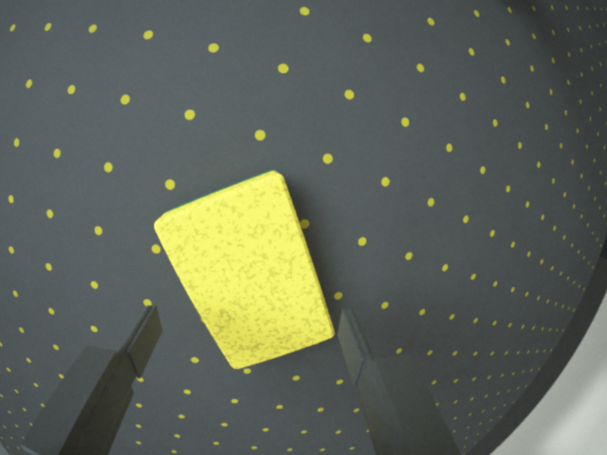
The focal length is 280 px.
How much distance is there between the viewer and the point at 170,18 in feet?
0.399

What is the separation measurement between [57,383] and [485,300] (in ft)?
1.477

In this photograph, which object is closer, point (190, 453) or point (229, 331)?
point (229, 331)

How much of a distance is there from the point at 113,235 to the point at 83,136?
0.069 m

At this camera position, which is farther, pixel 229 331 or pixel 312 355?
pixel 312 355

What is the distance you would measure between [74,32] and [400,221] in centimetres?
26.2

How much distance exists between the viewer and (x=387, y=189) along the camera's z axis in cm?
18.3

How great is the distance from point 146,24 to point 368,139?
15.9cm

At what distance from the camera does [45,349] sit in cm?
16.1

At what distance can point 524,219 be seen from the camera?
22.6 cm

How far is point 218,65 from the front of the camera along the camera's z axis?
0.454 feet

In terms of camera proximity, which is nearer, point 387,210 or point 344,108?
point 344,108

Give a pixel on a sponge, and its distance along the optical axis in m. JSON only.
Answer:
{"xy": [248, 269], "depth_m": 0.151}

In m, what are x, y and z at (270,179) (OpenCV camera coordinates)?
(-0.016, -0.024, 0.140)

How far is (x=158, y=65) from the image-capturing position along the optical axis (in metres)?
0.130

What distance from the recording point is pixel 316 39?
0.145 metres

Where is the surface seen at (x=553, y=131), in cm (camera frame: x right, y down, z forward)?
(27.6, -10.2, 20.8)

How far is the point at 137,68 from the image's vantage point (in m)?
0.127
